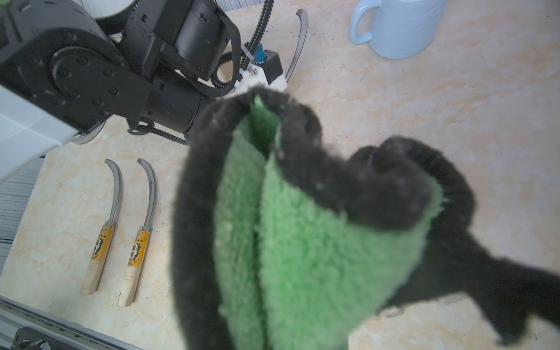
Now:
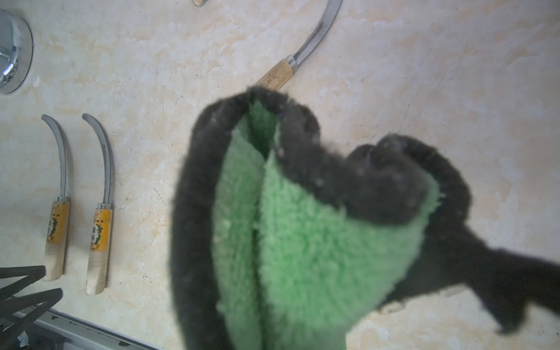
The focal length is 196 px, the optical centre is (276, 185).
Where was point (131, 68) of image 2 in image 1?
hidden
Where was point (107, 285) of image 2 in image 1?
[134, 300]
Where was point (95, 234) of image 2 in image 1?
[134, 252]
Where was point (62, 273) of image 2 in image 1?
[96, 289]
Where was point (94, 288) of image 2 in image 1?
[125, 300]
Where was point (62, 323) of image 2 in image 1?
[84, 340]
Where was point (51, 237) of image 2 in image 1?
[95, 255]
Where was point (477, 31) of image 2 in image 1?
[421, 105]
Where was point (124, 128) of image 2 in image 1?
[168, 168]
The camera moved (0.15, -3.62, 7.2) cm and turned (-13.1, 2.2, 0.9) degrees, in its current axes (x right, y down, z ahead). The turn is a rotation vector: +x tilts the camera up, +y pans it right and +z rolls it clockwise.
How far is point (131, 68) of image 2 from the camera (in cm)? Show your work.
Same point in image 1: hidden, so can't triangulate
Estimated depth ≈ 31.9 cm
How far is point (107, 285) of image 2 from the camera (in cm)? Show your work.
Same point in image 1: (134, 300)
Lens distortion: small, but non-square pixels can throw off triangulation
Estimated depth ≈ 32.9 cm
